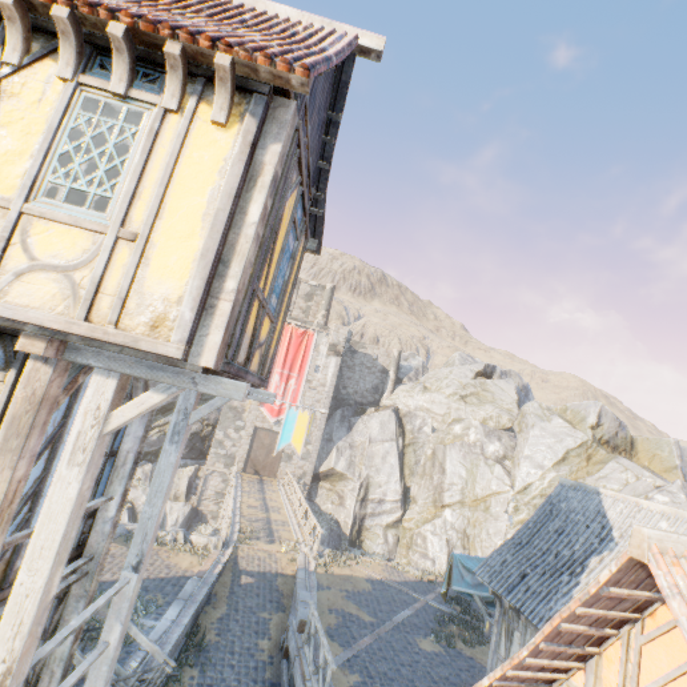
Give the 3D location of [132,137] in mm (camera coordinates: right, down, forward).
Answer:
(-2086, -2060, 4381)

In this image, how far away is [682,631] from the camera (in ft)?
12.1

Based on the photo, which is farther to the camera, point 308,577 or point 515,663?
point 308,577

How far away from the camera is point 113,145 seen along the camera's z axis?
4.36m

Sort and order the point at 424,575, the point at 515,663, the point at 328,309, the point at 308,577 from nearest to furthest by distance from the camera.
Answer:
the point at 515,663
the point at 308,577
the point at 424,575
the point at 328,309

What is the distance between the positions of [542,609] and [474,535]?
23.8 m

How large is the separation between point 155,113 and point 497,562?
12566 millimetres

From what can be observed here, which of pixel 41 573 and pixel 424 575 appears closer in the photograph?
pixel 41 573

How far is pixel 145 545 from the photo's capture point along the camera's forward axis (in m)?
6.75

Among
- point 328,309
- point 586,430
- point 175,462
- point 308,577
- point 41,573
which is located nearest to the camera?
point 41,573

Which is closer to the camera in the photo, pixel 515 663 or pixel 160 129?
pixel 160 129

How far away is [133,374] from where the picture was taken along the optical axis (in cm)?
444

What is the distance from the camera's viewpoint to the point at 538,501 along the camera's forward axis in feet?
99.9

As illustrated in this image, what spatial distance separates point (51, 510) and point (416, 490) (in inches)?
1418

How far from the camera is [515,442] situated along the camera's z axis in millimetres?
35179

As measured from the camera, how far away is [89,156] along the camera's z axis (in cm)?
433

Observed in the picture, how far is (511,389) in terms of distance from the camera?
4241cm

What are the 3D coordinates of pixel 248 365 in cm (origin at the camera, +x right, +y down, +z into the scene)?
(-123, 28, 573)

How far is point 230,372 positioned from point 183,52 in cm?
320

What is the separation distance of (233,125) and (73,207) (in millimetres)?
1729

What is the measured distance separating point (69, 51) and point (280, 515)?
2587cm

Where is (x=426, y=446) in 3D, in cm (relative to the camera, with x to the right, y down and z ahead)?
(792, 962, 3966)

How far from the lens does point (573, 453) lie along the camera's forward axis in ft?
105
